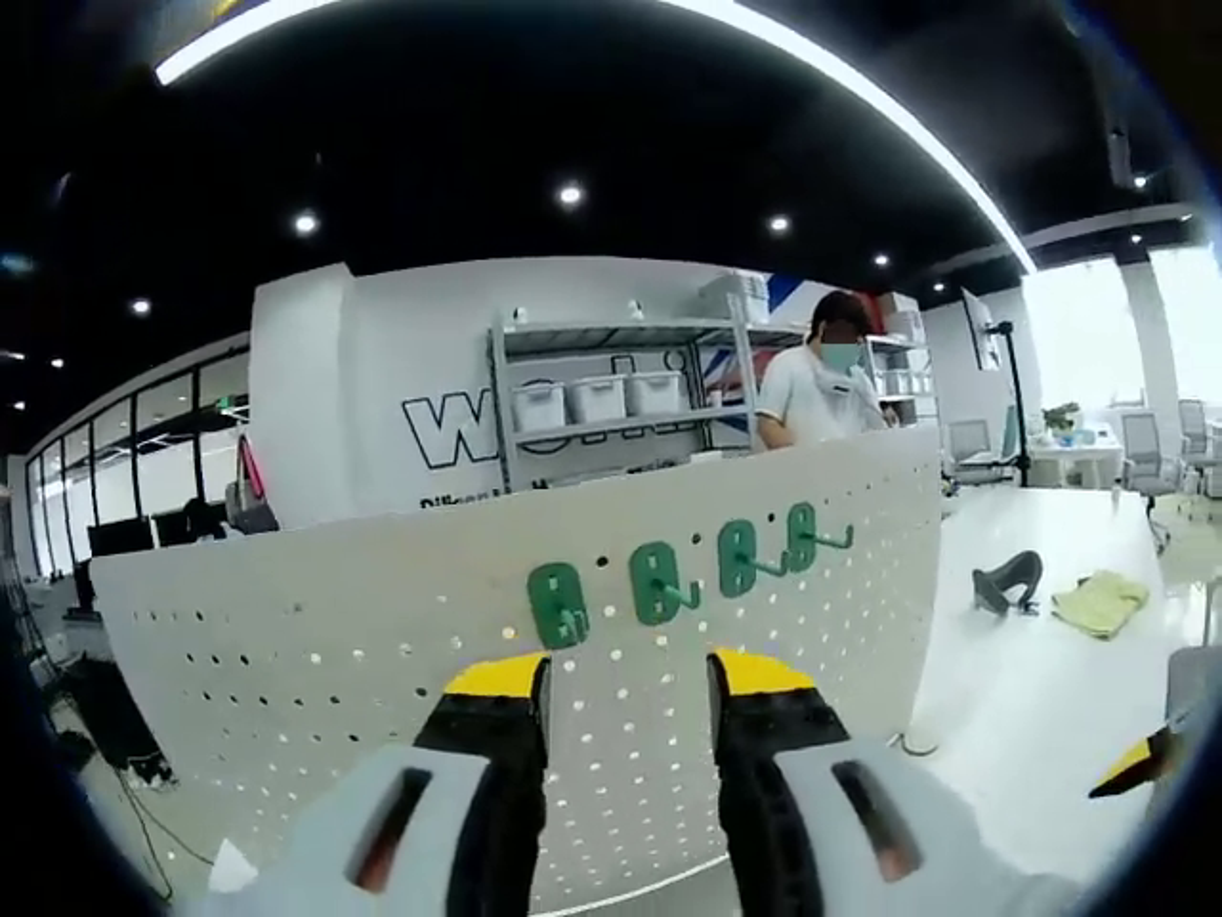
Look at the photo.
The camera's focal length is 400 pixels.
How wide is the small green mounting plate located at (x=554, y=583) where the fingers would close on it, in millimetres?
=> I'd estimate 25 millimetres.
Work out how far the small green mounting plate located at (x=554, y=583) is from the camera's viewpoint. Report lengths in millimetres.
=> I'd say 181 millimetres.
